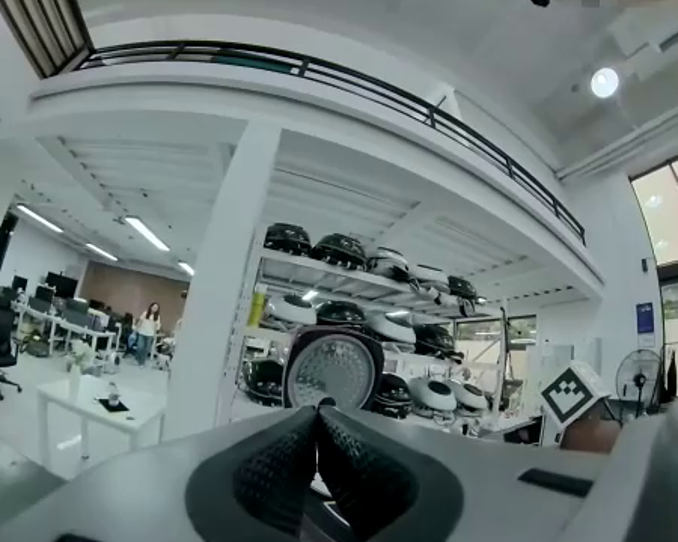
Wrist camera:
Distance of point (403, 408) from the lens? A rough figure will do. Spell it out.
Four feet
how far away is point (514, 191) from point (446, 225)
A rough figure will do. Spell it out.
Three feet
Given point (243, 116) and point (375, 116), return the one farther from the camera.
Point (375, 116)
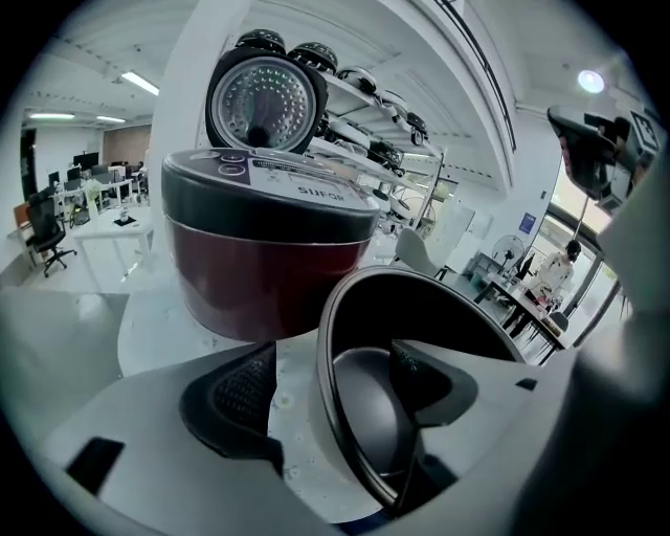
Distance of point (481, 255) from the lens? A rough figure will do. Spell it out.
Eleven feet
how far away is point (460, 190) from point (453, 151)
A rough figure will do. Spell it out.
Four feet
Given point (350, 224) and point (373, 129), return the one farther from the camera.
Point (373, 129)
